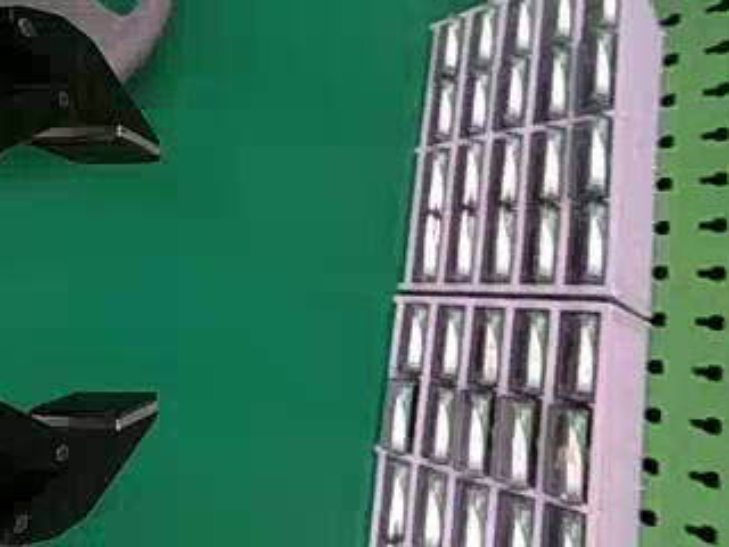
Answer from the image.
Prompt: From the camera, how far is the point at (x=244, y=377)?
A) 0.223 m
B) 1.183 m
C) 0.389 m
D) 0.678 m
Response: C)

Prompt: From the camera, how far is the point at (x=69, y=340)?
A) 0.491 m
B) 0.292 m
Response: B)

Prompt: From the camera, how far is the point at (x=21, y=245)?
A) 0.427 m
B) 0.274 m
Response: B)

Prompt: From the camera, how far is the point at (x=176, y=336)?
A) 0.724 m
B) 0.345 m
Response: B)

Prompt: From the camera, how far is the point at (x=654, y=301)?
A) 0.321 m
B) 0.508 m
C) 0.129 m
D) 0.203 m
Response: B)

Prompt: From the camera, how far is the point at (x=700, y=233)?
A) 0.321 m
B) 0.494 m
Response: B)

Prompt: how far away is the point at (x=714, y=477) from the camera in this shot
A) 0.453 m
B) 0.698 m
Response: A)

